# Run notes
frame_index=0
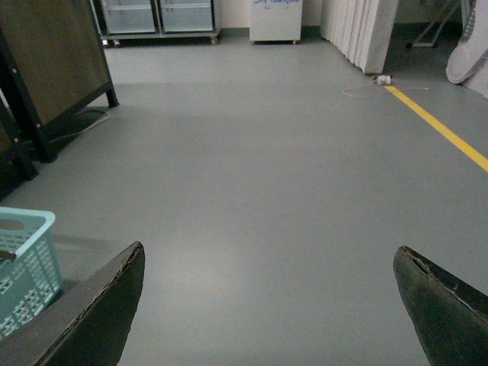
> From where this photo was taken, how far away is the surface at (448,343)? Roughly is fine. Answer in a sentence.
The camera is 8 cm from the surface at (448,343).
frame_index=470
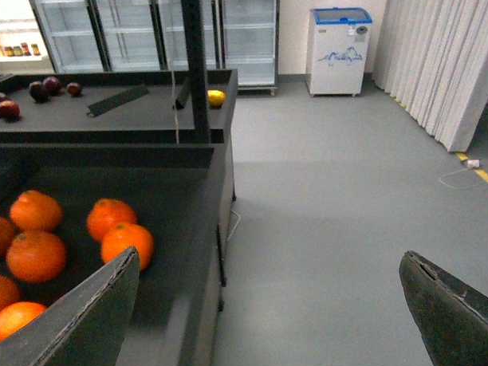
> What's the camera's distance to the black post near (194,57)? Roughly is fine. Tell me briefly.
78 cm, roughly.
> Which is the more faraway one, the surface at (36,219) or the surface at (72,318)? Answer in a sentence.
I think the surface at (36,219).
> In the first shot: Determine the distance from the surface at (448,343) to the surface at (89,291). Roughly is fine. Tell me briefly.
Approximately 9 cm.
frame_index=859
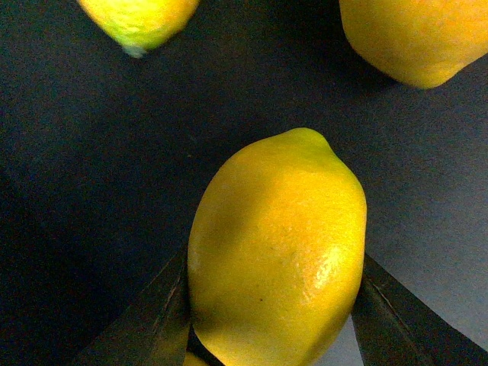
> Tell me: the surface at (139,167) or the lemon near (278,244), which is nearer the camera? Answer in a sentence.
The lemon near (278,244) is the nearer one.
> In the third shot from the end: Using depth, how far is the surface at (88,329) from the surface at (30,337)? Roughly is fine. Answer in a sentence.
They're about 1 cm apart.
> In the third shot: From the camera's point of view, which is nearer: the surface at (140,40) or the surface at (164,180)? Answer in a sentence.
That would be the surface at (140,40).
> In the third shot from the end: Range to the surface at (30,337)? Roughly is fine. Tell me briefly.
Estimated at 6 cm.
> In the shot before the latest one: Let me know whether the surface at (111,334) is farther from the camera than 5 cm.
Yes.
